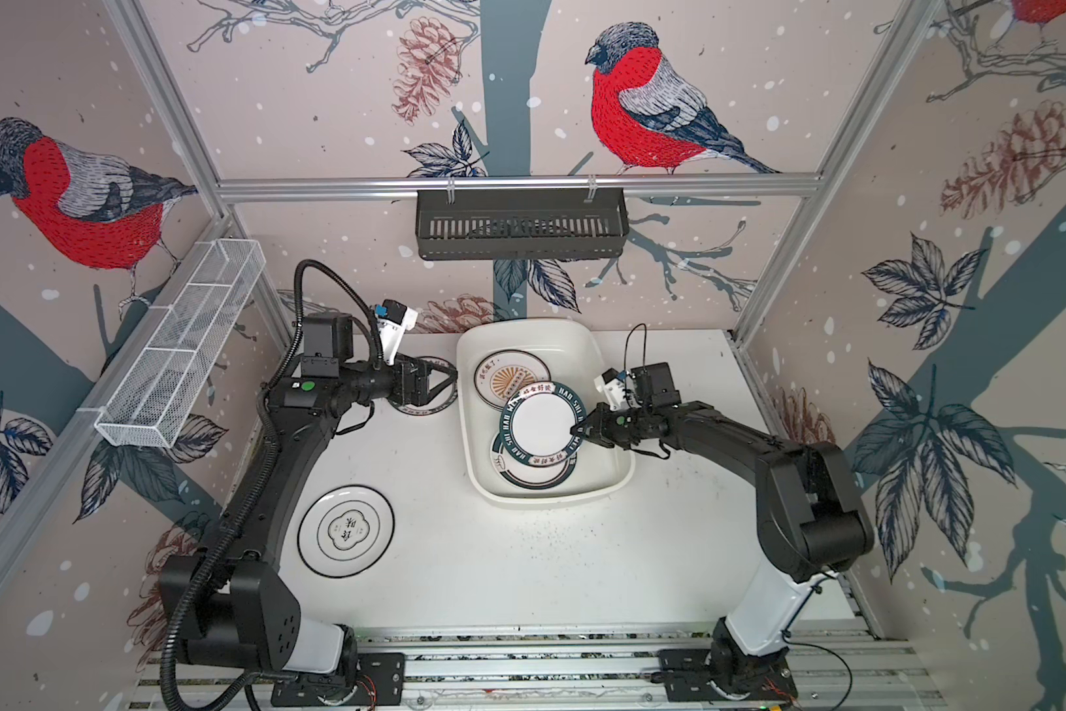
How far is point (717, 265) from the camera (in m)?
1.114
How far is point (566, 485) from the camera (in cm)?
95.0
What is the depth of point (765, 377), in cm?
117.9
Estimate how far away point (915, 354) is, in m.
0.727
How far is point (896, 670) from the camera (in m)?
0.761
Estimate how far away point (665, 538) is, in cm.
91.2
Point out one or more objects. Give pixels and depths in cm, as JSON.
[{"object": "white plate black cloud emblem", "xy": [346, 530], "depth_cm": 90.3}, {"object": "black wire shelf basket", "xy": [451, 224], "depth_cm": 95.5}, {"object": "horizontal aluminium frame bar", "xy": [812, 191], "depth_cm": 93.9}]
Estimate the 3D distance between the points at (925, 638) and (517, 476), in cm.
72.3
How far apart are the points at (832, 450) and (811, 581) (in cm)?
14.8
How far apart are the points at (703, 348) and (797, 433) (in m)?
0.291
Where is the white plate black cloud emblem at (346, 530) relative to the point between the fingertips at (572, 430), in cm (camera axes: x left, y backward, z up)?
43.7, 3.9, -18.6
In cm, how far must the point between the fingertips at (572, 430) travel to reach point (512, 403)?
13.9
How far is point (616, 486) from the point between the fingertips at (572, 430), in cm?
13.9
